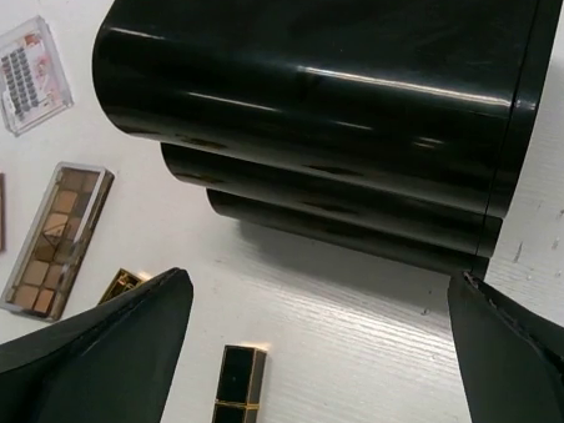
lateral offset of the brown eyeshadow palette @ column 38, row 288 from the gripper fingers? left: 9.2 in
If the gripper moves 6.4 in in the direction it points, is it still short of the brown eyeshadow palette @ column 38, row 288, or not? nope
